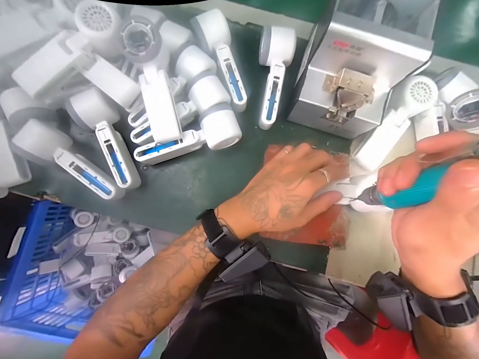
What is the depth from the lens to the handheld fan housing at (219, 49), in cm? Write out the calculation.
Edge pixels: (199, 14), (244, 110)
Real size across the view ≈ 17.6 cm
Size in the image = √((244 − 199)² + (110 − 14)²) = 106 px
Focal length ≈ 210 px
Depth = focal length × real size ÷ size in the image = 210 × 17.6 ÷ 106 = 34.9 cm
